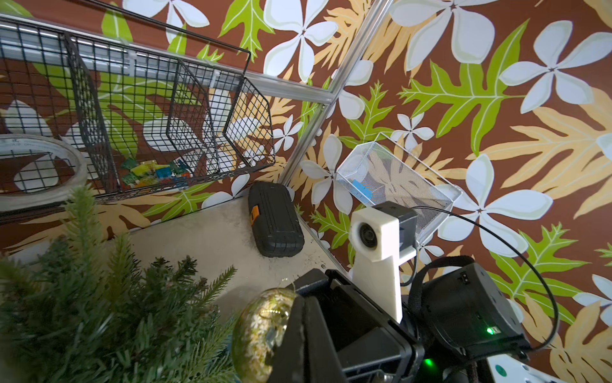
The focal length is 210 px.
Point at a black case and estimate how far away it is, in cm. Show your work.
Pixel: (277, 229)
Opposite edges: (265, 181), (283, 256)
Span in pixels = sqrt((283 - 265)^2 + (256 - 181)^2) = 77 px
Physical span: about 24.7 cm
Distance from the camera = focal length * physical span / span in pixels = 210 * 24.7 / 77 = 67.4 cm
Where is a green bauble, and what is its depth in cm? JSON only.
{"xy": [260, 327], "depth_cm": 14.0}
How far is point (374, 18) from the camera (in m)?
0.564
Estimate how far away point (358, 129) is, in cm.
67.2
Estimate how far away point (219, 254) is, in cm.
56.8
